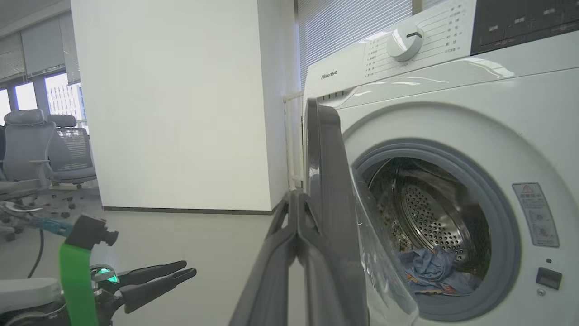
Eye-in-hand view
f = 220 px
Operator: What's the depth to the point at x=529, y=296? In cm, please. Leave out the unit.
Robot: 26
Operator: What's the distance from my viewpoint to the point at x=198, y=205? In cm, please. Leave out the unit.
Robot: 168
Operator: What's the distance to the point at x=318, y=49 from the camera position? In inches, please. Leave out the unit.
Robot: 58
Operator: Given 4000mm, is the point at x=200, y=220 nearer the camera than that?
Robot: yes
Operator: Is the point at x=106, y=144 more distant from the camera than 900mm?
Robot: yes
